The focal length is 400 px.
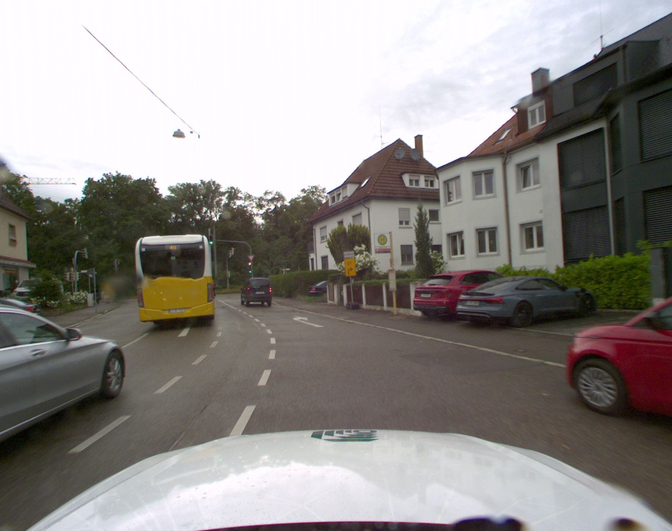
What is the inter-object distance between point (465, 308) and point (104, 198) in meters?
67.8

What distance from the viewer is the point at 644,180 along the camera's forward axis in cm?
1372

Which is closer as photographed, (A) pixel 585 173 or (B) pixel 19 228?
(A) pixel 585 173

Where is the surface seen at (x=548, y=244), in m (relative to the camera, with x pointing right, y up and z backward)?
(10.04, 0.96, -18.83)

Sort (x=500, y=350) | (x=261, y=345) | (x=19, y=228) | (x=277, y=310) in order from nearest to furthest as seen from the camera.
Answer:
(x=500, y=350) < (x=261, y=345) < (x=277, y=310) < (x=19, y=228)

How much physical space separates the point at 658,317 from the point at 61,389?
20.5 ft

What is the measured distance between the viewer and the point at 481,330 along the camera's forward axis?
1089cm

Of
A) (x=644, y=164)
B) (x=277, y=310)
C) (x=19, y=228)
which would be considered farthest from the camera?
(x=19, y=228)

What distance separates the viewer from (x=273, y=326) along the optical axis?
13.6 m

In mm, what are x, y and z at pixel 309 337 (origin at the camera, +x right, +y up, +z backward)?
(-710, -1948, -10851)

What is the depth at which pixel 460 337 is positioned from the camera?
1013 cm

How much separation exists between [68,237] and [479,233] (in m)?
57.2

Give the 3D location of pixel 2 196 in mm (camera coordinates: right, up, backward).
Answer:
(-25633, 5205, -31294)

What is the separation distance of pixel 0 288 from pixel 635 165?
37.1 metres

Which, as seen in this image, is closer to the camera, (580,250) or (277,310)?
(580,250)

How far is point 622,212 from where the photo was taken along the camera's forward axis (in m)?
15.4

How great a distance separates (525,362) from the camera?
281 inches

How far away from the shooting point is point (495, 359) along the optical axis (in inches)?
293

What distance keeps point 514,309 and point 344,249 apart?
45.6 feet

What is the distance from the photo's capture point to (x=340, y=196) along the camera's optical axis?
3872cm

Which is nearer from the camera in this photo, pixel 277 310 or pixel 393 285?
pixel 393 285

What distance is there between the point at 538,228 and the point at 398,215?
11452 millimetres

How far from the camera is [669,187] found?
13.2m
